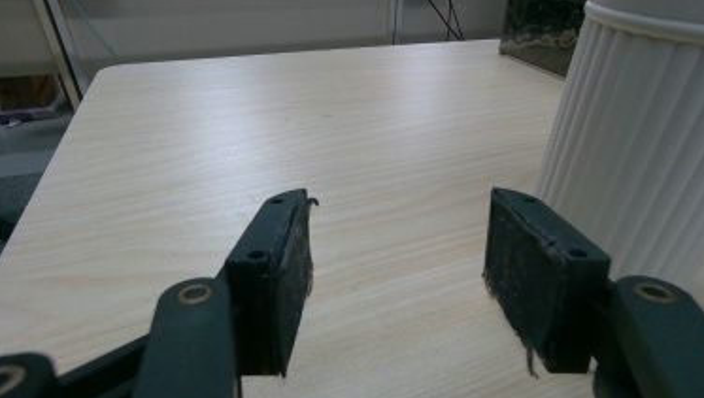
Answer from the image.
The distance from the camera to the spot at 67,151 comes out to 27.8 cm.
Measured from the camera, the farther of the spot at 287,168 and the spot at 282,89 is the spot at 282,89.
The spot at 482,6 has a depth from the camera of 171.1 cm.
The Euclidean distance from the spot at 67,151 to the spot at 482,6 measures 180.1 cm.
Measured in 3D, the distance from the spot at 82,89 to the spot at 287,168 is 146.9 cm.
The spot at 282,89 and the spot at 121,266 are 23.6 cm apart.
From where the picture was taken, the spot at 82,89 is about 139.9 cm away.
